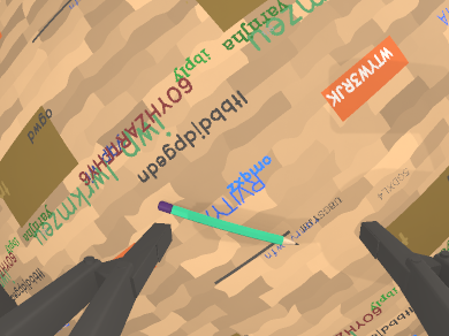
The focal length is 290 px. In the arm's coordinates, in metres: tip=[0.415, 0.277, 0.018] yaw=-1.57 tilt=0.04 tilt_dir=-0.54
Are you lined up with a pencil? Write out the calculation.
Pencil: pixel (223, 225)
Spot straight below the gripper: (262, 205)
Offset right in the image ≈ -0.026 m
Offset up in the image ≈ -0.011 m
Image right, in the arm's axes = (cos(yaw), sin(yaw)) = (cos(-1.57), sin(-1.57)) = (0.001, -1.000)
Image up, in the arm's axes = (-sin(yaw), cos(yaw)) = (1.000, 0.001)
Move = offset right × image right + offset up × image up = -0.026 × (0.001, -1.000) + (-0.011) × (1.000, 0.001) = (-0.011, 0.026) m
New position = tip + move = (0.415, 0.277) + (-0.011, 0.026) = (0.404, 0.303) m
Distance to move = √((-0.011)² + 0.026²) = 0.028 m
Lined up (within 0.02 m)? 0.028 ≥ 0.02, so no
